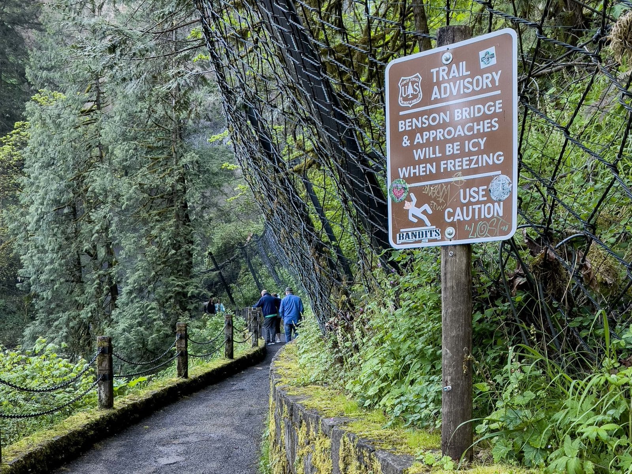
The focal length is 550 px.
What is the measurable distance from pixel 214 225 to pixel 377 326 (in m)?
17.5

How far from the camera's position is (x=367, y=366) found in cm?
349

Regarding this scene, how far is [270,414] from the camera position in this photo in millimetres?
6539

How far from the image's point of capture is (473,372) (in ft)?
9.46

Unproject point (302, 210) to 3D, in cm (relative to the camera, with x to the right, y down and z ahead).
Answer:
(-13, -26, 529)

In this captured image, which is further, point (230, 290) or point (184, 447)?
point (230, 290)

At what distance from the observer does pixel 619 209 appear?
324cm

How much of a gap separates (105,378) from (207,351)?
33.0 ft

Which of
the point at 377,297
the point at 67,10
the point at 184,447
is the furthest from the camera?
the point at 67,10

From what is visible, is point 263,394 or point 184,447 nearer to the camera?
point 184,447

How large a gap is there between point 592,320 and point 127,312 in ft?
55.3

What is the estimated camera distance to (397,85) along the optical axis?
2443 millimetres

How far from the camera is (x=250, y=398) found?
9.23 metres

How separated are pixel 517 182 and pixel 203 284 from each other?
18.7m

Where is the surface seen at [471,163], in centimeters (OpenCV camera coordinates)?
(62, -29, 219)

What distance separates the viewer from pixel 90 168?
20.4 meters

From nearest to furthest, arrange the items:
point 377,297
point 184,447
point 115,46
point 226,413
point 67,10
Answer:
1. point 377,297
2. point 184,447
3. point 226,413
4. point 115,46
5. point 67,10

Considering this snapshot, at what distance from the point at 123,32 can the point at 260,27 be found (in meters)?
8.41

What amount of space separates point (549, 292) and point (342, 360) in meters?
2.47

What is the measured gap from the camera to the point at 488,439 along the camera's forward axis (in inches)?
96.2

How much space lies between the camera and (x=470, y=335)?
2.31m

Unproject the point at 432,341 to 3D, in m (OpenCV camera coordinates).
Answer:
(0.67, 0.60, 3.13)

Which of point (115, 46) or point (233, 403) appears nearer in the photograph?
point (233, 403)
